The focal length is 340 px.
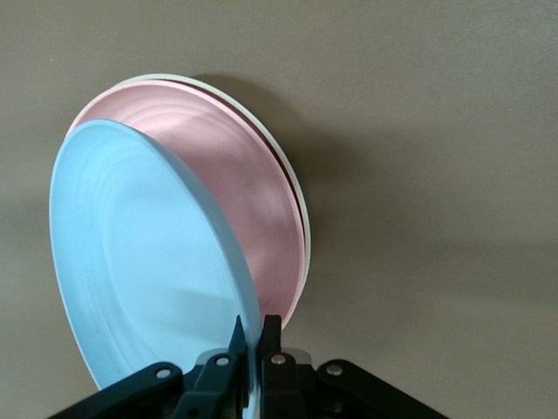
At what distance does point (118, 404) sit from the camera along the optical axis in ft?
0.309

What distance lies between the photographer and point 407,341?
9.16 inches

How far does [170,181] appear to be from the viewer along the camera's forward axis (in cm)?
18.6

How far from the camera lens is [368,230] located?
219 millimetres

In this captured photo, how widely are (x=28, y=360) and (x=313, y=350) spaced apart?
0.419 meters

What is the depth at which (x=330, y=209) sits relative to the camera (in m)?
0.222

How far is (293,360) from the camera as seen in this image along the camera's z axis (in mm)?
118

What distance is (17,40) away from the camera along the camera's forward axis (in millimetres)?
291

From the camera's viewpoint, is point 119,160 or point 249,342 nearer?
point 249,342

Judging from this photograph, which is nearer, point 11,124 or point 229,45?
point 229,45

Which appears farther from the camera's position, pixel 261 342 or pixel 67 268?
pixel 67 268

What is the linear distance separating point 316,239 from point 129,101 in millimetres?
157

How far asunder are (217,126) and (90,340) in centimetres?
17.7

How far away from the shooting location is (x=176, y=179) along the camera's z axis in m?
0.140

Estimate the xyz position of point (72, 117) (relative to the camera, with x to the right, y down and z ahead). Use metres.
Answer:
(-0.182, -0.081, 0.291)

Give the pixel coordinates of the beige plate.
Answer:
(292,187)

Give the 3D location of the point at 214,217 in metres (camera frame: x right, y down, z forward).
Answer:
(-0.028, 0.003, 0.139)

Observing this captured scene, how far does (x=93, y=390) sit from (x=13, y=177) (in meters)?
0.262
